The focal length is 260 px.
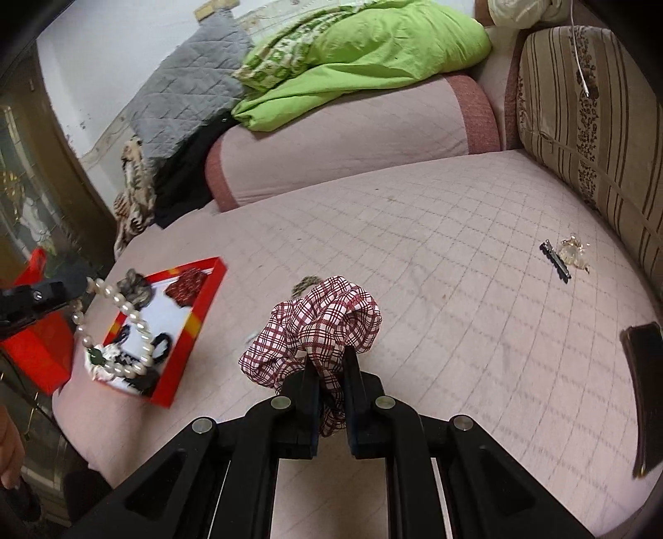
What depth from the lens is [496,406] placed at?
0.504 feet

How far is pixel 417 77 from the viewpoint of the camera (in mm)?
405

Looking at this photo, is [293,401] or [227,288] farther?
[227,288]

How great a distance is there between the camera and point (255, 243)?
45.3 centimetres

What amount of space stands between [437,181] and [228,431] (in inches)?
18.85

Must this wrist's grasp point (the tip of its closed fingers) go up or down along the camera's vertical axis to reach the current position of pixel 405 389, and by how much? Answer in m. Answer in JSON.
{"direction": "down", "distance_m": 0.052}

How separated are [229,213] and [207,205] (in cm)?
17.1

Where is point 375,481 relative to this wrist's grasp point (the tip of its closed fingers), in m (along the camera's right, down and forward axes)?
(0.036, 0.114, 0.021)

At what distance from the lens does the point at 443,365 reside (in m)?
0.200

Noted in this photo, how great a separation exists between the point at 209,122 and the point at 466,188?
75.1 cm

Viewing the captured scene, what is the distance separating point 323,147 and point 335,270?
0.361 meters

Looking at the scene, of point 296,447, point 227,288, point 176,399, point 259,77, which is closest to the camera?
point 296,447

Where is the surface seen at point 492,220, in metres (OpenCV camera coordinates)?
(0.233, -0.093, 0.297)

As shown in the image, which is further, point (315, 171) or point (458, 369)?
point (315, 171)

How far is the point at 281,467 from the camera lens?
17.9 cm

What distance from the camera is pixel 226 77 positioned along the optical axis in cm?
52.3

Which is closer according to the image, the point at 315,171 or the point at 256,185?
the point at 315,171

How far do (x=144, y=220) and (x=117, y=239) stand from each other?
17.5cm

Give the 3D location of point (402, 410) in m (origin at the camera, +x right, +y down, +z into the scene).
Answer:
(0.025, 0.040, 0.073)

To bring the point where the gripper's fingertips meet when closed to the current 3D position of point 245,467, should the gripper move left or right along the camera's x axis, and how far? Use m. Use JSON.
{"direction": "left", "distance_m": 0.022}

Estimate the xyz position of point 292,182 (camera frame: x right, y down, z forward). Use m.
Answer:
(-0.087, -0.260, 0.599)

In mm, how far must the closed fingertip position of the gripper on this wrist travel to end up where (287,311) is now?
34

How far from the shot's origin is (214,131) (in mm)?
624

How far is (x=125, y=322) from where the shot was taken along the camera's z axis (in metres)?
0.413

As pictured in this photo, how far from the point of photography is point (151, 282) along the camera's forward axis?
480mm

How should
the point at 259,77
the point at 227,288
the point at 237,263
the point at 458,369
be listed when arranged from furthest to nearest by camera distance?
1. the point at 259,77
2. the point at 237,263
3. the point at 227,288
4. the point at 458,369

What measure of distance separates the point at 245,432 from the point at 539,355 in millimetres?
235
